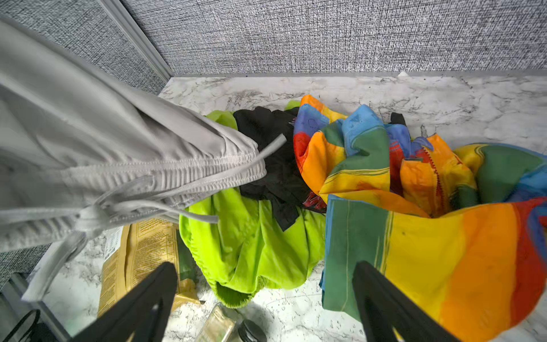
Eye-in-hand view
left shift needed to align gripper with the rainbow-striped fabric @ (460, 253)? no
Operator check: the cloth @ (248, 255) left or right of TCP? Left!
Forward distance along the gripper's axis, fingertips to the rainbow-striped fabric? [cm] 4.5 cm from the fingertips.
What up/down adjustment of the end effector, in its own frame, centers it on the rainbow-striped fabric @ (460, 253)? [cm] It's 4.3 cm down.
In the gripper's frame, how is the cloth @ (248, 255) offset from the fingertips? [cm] It's 2.0 cm left, 11.1 cm down and 10.0 cm forward.
